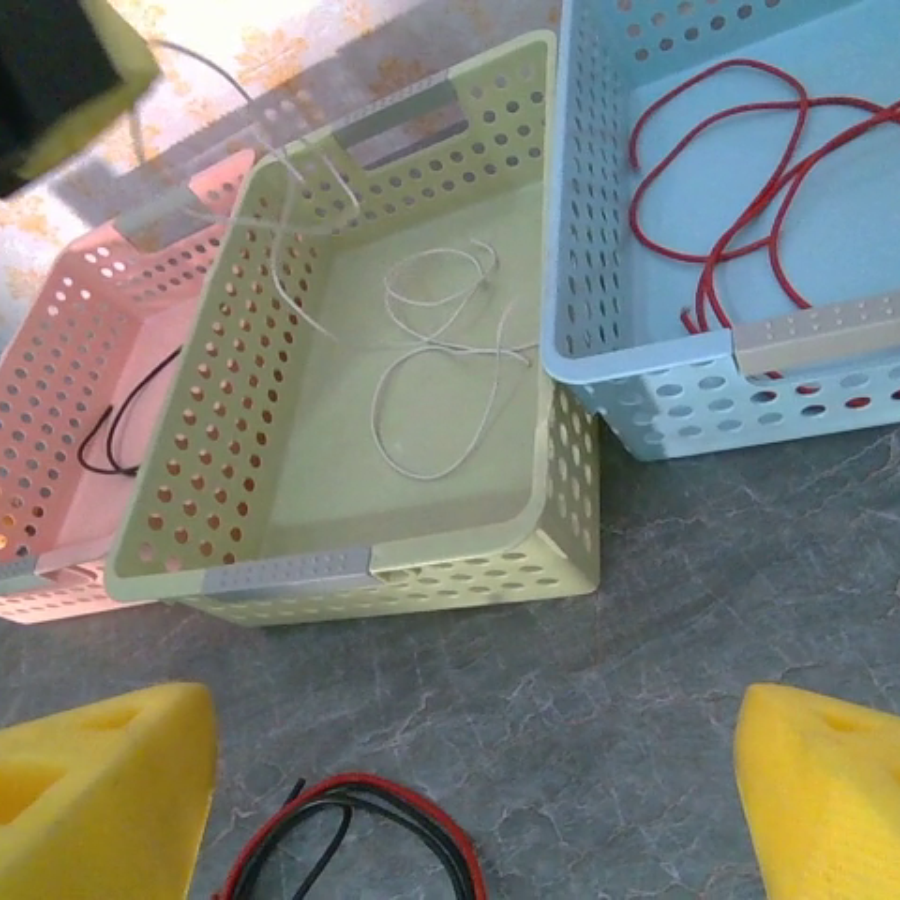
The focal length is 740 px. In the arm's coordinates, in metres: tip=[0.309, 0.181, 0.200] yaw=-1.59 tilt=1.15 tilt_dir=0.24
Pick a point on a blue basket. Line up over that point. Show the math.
Blue basket: at (889, 220)
Where the gripper would land: (776, 862)
Gap right in the picture ≈ 0.104 m
Gap up in the picture ≈ 0.236 m
Picture right, in the arm's axes = (cos(yaw), sin(yaw)) = (cos(-1.59), sin(-1.59)) = (-0.019, -1.000)
Picture up, in the arm's axes = (-sin(yaw), cos(yaw)) = (1.000, -0.019)
Move = gap right · picture right + gap up · picture up = 0.104 · (-0.019, -1.000) + 0.236 · (1.000, -0.019) = (0.234, -0.108) m
New position = tip + move = (0.309, 0.181) + (0.234, -0.108) = (0.543, 0.073) m
Distance to move = √(0.234² + (-0.108)²) = 0.258 m
Lined up before moving (within 0.02 m)? 0.258 ≥ 0.02, so no
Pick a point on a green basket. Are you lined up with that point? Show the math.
Green basket: at (269, 516)
Where the gripper would land: (776, 862)
Gap right in the picture ≈ -0.227 m
Gap up in the picture ≈ 0.179 m
Picture right, in the arm's axes = (cos(yaw), sin(yaw)) = (cos(-1.59), sin(-1.59)) = (-0.019, -1.000)
Picture up, in the arm's axes = (-sin(yaw), cos(yaw)) = (1.000, -0.019)
Move = gap right · picture right + gap up · picture up = -0.227 · (-0.019, -1.000) + 0.179 · (1.000, -0.019) = (0.183, 0.224) m
New position = tip + move = (0.309, 0.181) + (0.183, 0.224) = (0.492, 0.405) m
Distance to move = √(0.183² + 0.224²) = 0.289 m
Lined up (within 0.02 m)? 0.289 ≥ 0.02, so no
